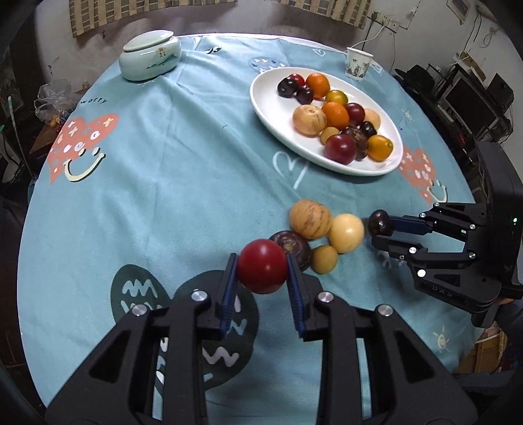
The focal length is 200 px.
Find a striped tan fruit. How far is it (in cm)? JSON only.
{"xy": [310, 219], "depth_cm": 17.2}
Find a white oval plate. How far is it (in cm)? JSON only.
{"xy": [271, 98], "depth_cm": 28.0}
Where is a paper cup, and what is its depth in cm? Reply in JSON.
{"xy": [358, 63], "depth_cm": 36.3}
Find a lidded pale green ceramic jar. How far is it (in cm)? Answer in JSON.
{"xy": [150, 55], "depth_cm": 24.5}
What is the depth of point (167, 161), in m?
0.210
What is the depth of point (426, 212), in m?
0.161
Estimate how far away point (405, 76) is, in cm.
81.5
